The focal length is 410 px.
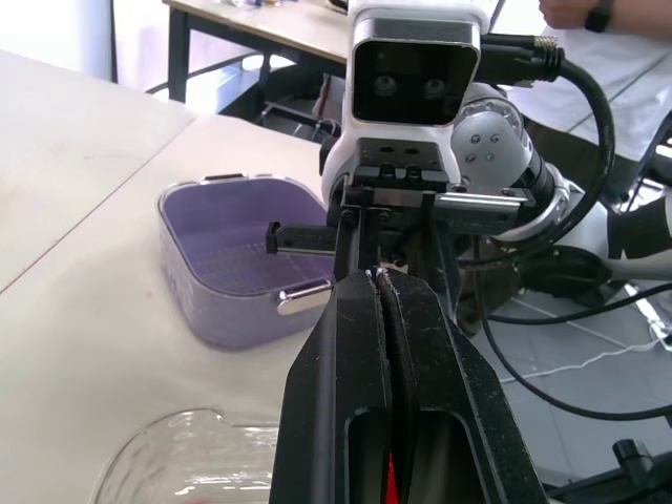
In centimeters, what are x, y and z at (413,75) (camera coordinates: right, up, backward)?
(2.5, 5.9, -13.9)

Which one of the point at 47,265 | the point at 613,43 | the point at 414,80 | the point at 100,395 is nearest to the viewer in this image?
the point at 414,80

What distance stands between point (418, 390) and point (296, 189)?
365 millimetres

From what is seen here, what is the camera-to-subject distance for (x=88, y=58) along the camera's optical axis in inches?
41.34

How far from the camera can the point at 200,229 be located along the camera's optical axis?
39.3 cm

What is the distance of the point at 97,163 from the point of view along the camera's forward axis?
18.89 inches

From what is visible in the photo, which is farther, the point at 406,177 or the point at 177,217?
the point at 177,217

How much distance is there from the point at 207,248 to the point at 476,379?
0.37 m

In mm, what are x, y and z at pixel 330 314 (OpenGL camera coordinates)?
(-1, -11, -72)

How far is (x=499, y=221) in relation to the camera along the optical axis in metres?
0.16

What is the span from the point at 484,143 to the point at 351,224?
0.391 feet

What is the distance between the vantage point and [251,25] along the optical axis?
3.738ft

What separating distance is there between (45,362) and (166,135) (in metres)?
0.37

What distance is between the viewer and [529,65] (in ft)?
0.45

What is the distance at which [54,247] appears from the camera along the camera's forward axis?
370mm

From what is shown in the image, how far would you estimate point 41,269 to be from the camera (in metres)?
0.35
